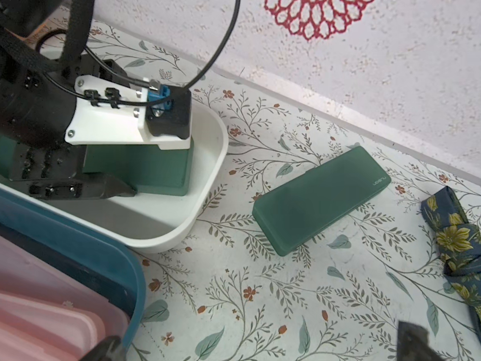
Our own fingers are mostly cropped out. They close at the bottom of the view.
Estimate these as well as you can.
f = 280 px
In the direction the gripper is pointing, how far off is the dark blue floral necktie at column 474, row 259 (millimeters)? 206 millimeters
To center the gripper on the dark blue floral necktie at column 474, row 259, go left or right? Right
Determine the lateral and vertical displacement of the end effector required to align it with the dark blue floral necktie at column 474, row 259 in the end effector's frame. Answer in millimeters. Right: 250 millimeters; down: 129 millimeters
